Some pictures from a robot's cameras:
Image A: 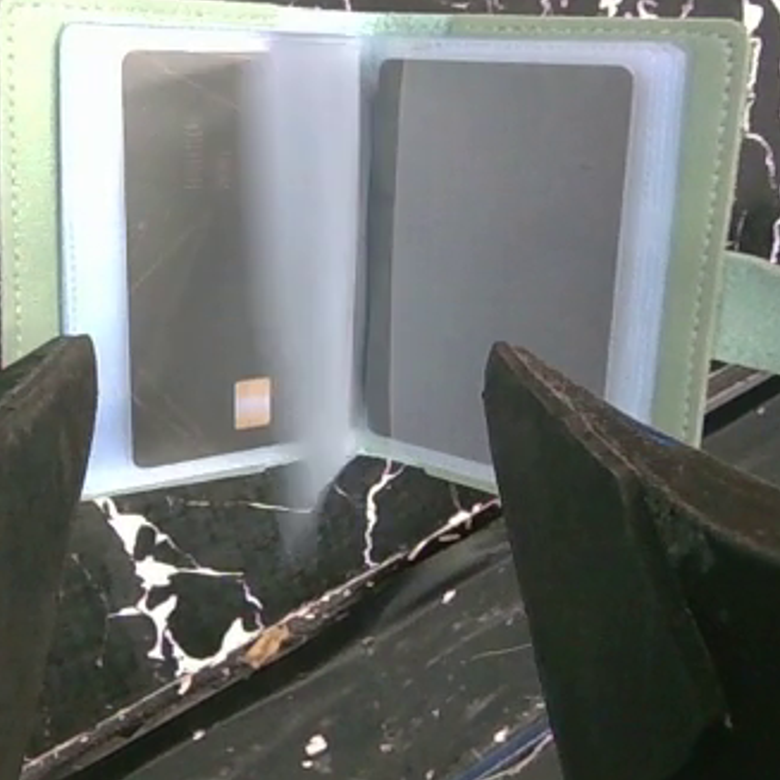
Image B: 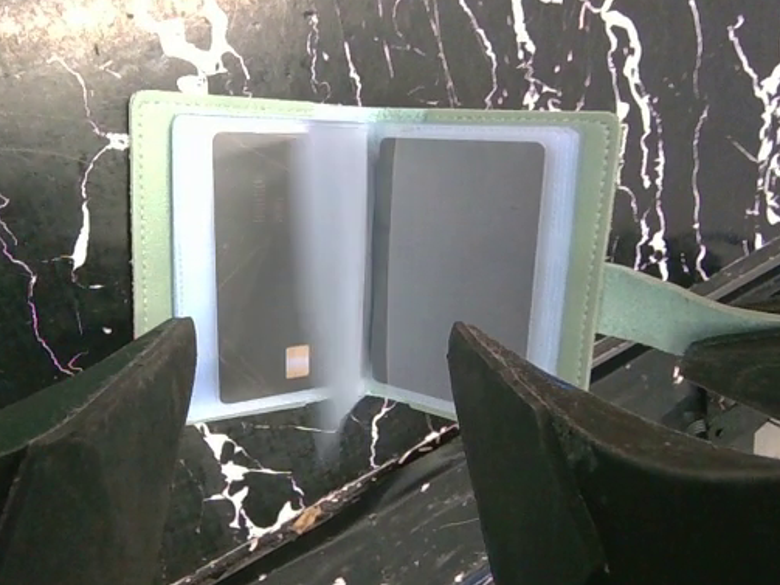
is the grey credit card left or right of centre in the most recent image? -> left
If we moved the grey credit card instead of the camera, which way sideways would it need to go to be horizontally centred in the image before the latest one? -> right
